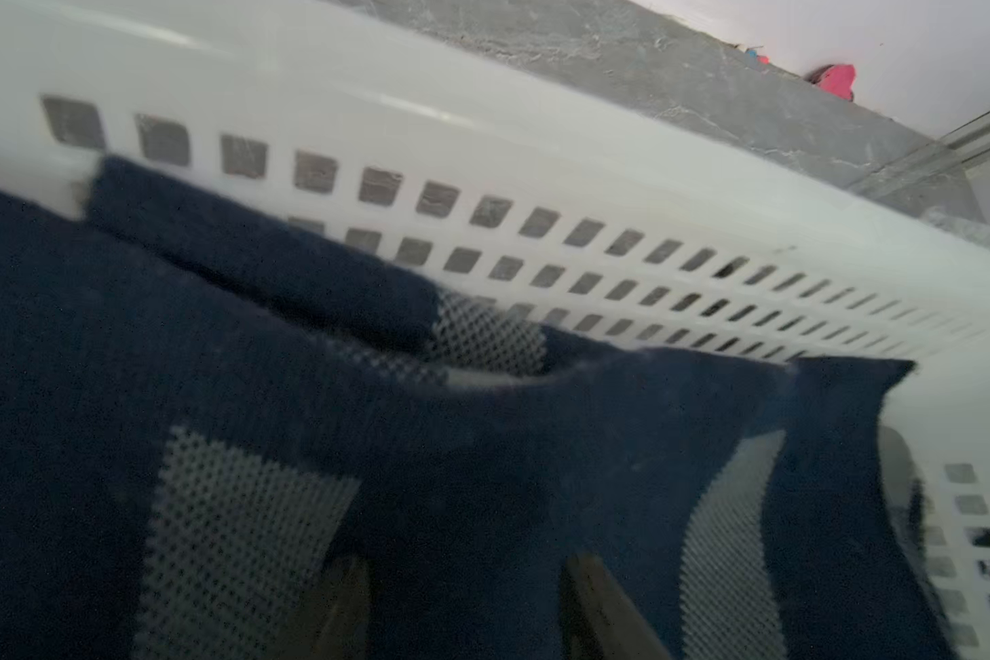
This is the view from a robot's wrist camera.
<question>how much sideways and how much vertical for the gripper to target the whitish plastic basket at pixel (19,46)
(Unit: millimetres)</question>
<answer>left 53mm, up 91mm</answer>
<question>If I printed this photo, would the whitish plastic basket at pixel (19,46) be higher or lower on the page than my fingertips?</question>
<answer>higher</answer>
